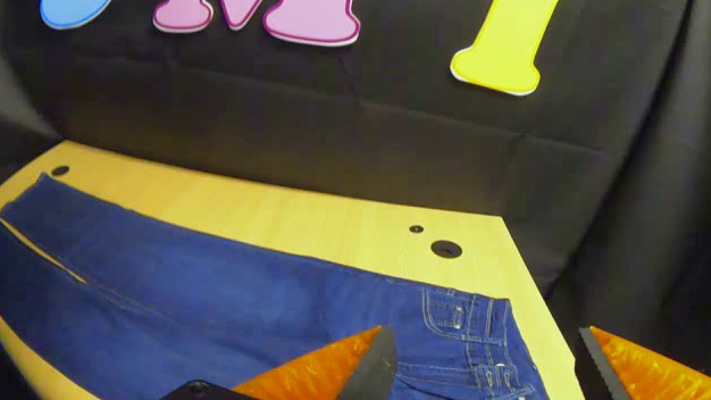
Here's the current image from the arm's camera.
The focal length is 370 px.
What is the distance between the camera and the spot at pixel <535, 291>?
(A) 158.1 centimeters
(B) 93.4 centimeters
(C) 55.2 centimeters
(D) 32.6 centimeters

C

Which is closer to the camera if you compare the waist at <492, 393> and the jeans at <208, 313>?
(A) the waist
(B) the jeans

A

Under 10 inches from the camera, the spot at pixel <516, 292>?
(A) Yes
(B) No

B

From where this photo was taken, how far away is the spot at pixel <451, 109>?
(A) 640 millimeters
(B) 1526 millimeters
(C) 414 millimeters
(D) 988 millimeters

A

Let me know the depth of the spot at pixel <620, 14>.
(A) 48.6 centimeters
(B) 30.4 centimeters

A

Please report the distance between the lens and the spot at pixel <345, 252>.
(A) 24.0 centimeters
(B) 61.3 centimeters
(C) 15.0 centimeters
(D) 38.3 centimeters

B

